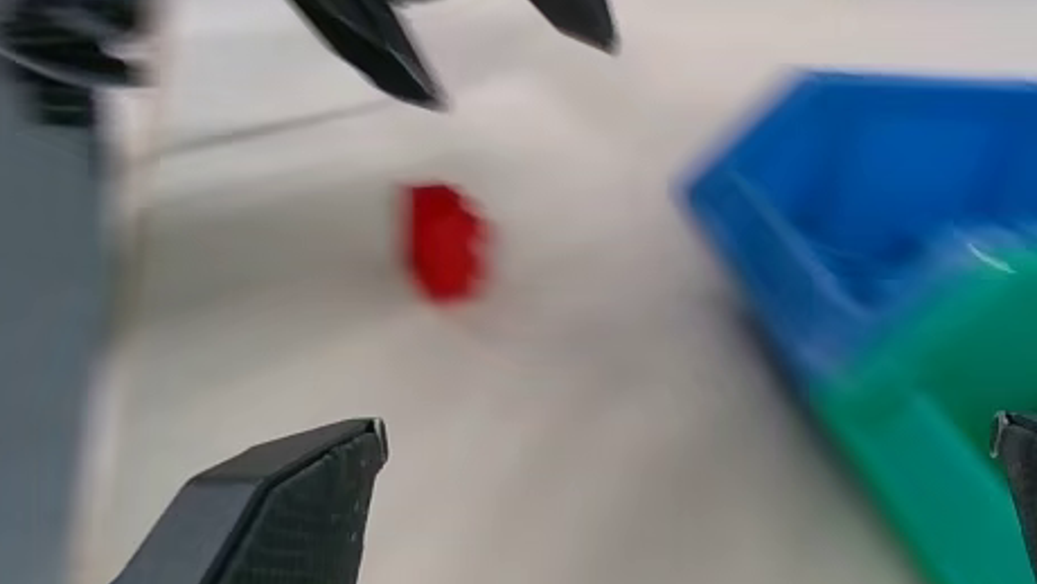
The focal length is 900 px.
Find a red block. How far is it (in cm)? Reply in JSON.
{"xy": [442, 242], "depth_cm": 29.6}
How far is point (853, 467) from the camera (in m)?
0.281
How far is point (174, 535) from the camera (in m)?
0.068
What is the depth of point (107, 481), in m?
0.231
